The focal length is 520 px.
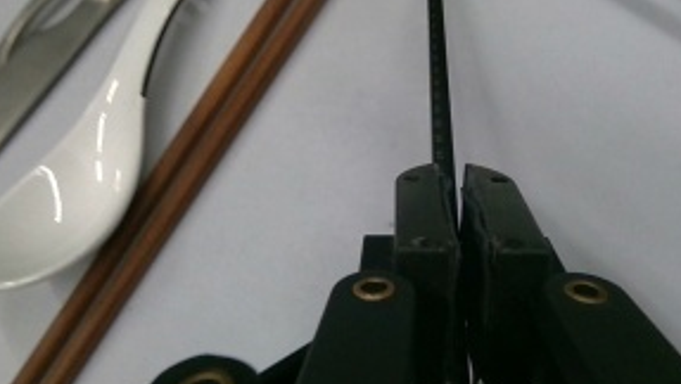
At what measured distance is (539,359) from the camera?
6.9 cm

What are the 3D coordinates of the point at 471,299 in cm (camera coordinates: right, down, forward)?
(2.1, 1.7, 8.2)

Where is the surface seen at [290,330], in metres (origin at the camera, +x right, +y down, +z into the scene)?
(-0.013, 0.037, 0.140)

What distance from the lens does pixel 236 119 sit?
0.567ft

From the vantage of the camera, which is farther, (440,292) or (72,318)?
(72,318)

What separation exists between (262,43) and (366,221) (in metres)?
0.077

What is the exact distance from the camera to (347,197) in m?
0.154

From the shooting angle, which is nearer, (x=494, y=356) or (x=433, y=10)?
(x=494, y=356)

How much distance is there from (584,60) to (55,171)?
170 millimetres

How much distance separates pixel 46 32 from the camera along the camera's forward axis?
7.91 inches

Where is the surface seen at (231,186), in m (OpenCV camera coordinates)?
(-0.033, -0.002, 0.165)

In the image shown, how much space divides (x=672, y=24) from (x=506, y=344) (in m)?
0.141

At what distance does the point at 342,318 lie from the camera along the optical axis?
65 millimetres

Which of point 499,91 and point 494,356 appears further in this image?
point 499,91

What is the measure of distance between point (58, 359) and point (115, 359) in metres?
0.014

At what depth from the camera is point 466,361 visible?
83 mm

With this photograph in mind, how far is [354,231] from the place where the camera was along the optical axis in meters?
0.149

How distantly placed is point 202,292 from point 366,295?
0.313ft

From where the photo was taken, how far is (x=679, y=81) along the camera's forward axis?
148 millimetres

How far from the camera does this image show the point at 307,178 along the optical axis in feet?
0.524

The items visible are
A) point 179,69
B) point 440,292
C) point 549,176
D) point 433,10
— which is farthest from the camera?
point 179,69

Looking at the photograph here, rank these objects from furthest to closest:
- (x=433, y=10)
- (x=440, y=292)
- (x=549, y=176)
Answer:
(x=433, y=10)
(x=549, y=176)
(x=440, y=292)

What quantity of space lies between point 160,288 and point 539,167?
116mm
